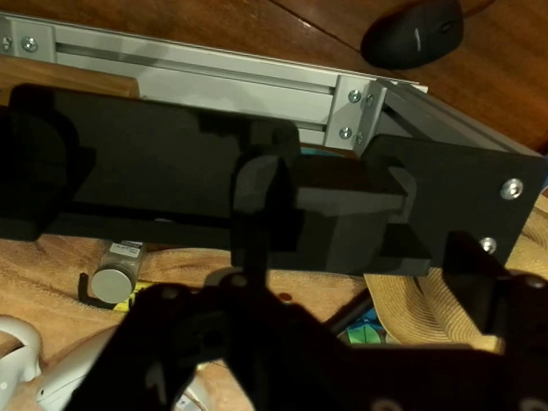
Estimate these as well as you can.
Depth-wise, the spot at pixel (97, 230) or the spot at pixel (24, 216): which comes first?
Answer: The spot at pixel (24, 216)
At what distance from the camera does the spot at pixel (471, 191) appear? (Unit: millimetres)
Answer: 246 millimetres
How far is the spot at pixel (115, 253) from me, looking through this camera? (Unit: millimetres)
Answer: 456 millimetres
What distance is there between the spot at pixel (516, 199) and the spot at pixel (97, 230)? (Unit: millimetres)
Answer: 243 millimetres
